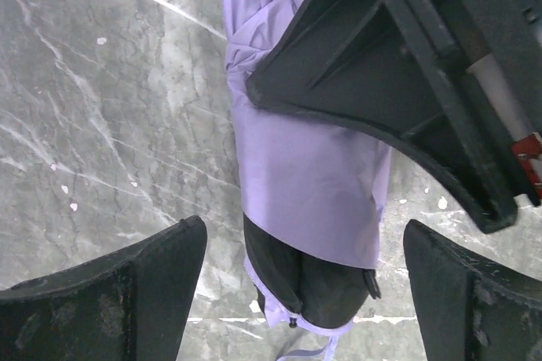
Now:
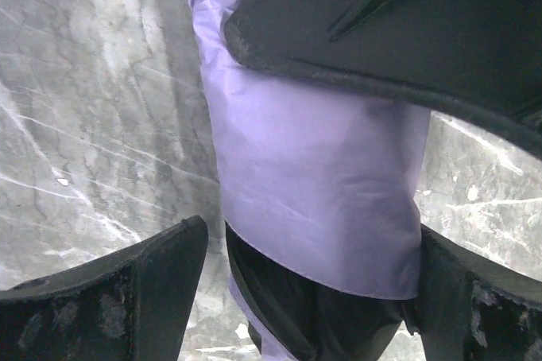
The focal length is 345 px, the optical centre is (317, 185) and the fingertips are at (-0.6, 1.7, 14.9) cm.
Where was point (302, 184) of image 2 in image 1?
[291, 182]
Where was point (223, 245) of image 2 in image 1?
[242, 235]
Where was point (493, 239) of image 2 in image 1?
[463, 243]
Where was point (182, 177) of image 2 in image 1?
[214, 183]
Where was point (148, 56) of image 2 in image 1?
[196, 98]
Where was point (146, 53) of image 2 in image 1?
[195, 97]
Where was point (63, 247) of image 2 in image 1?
[130, 231]
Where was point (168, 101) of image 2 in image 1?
[207, 129]
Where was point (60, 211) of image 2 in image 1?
[130, 205]
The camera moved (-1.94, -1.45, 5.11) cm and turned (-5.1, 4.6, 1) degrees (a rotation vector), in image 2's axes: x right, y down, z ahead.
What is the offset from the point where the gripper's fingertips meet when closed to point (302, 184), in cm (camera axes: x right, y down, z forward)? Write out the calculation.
In image 1: (291, 182)
Lens distortion: small
With the camera's turn undone = (291, 182) rotated by (5.1, -4.6, -1) degrees = (262, 152)
Disparity in x = 262 − 302 = -40 px
Pixels from centre = 262 − 317 = -55 px
Depth = (focal length × move right − pixels from centre × move ahead) / disparity = (345 × (-1.94) − (-55) × 5.11) / (-40) = (-669.3 − (-281.05)) / (-40) = -388.25 / (-40) = 9.7 cm
Right of the camera = (x − centre x) × depth / focal length = (302 − 317) × 9.7 / 345 = -0.4 cm
Down from the camera = (y − centre y) × depth / focal length = (184 − 185) × 9.7 / 345 = 0.0 cm
Offset = (right, down, depth) − fingertips = (-0.4, 0.0, 9.7) − (-0.6, 1.7, 14.9) = (0.2, -1.7, -5.2) cm
Would the fingertips close on that exact spot? no
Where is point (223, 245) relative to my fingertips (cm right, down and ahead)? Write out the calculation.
In image 1: (242, 235)
Lens distortion: small
With the camera's turn undone = (242, 235) rotated by (5.1, -4.6, -1) degrees = (214, 206)
Disparity in y = 206 − 245 = -39 px
Pixels from centre = 206 − 185 = 21 px
Depth = (focal length × move down − pixels from centre × move ahead) / disparity = (345 × (-1.45) − 21 × 5.11) / (-39) = (-500.25 − 107.31) / (-39) = -607.56 / (-39) = 15.6 cm
Right of the camera = (x − centre x) × depth / focal length = (223 − 317) × 15.6 / 345 = -4.3 cm
Down from the camera = (y − centre y) × depth / focal length = (245 − 185) × 15.6 / 345 = 2.7 cm
Offset = (right, down, depth) − fingertips = (-4.3, 2.7, 15.6) − (-0.6, 1.7, 14.9) = (-3.7, 1.0, 0.7) cm
Would the fingertips close on that exact spot? maybe
